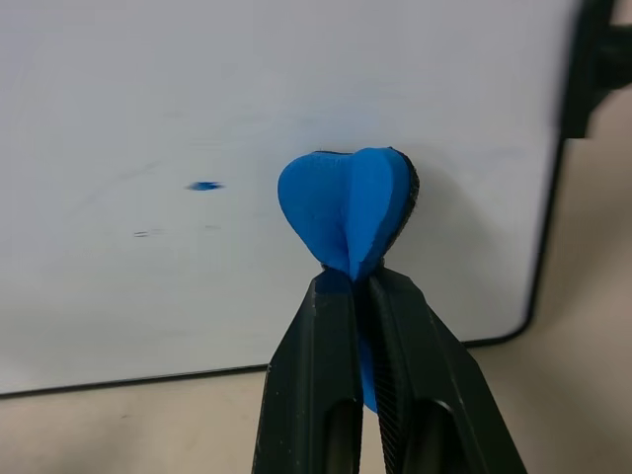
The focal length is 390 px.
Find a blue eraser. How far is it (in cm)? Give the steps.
Position in the image: (346, 201)
Opposite edges: (311, 251), (372, 148)
Apparent size = √((372 − 311)² + (251 − 148)²) = 120 px
Real size ≈ 2.9 cm
Depth = focal length × real size ÷ apparent size = 390 × 2.9 ÷ 120 = 9.4 cm
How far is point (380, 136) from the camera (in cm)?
10.1
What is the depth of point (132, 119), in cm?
9.8
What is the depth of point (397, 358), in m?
0.065
